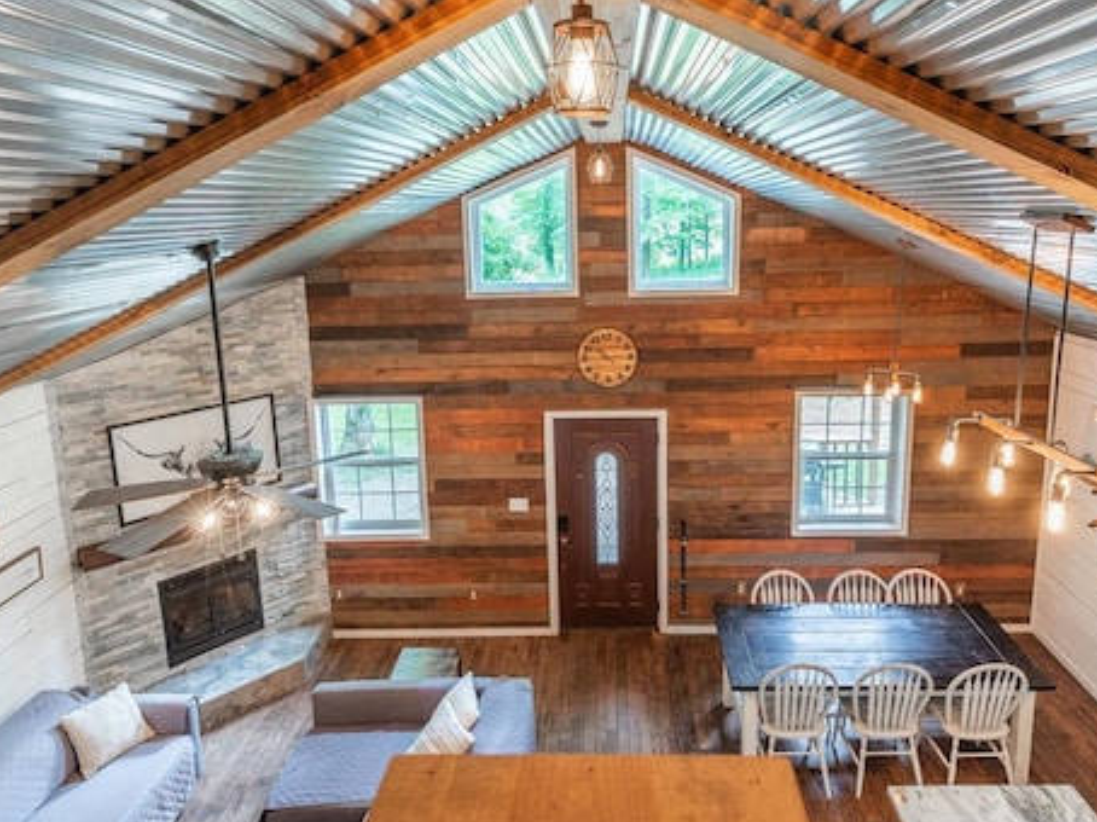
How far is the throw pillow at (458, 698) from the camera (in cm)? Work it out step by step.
Endpoints: (467, 673), (467, 730)
Physical size ≈ 34.3 cm
Apparent size = 730 - 673 = 57 px
Focal length ≈ 770 px
Distance from the camera = focal length × physical size / apparent size = 770 × 34.3 / 57 = 463.4 cm
